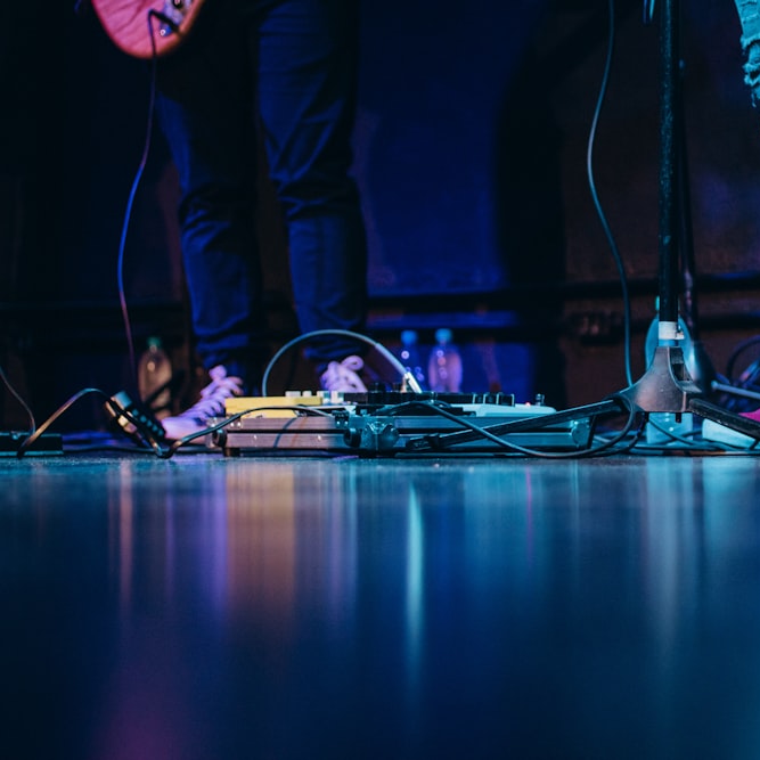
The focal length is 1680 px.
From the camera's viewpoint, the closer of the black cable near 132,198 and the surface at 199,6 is the surface at 199,6.
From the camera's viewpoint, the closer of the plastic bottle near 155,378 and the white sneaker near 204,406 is the white sneaker.
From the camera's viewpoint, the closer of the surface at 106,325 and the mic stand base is the mic stand base.
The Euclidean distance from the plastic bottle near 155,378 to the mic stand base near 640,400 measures 1.95 metres.
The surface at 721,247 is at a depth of 3.37 metres.
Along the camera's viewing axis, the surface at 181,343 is 3.74 metres out.
